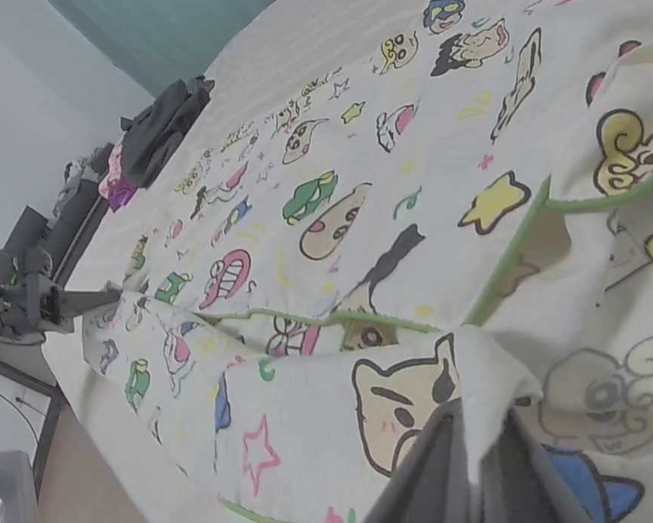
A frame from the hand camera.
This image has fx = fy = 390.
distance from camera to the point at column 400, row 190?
183 mm

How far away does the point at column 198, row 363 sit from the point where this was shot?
232 mm

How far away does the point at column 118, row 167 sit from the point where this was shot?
1048 mm

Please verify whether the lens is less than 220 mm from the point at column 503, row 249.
yes

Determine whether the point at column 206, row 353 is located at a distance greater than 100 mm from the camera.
yes

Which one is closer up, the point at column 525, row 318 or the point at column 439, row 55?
the point at column 525, row 318

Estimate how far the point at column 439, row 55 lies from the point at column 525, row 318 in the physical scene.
205 mm

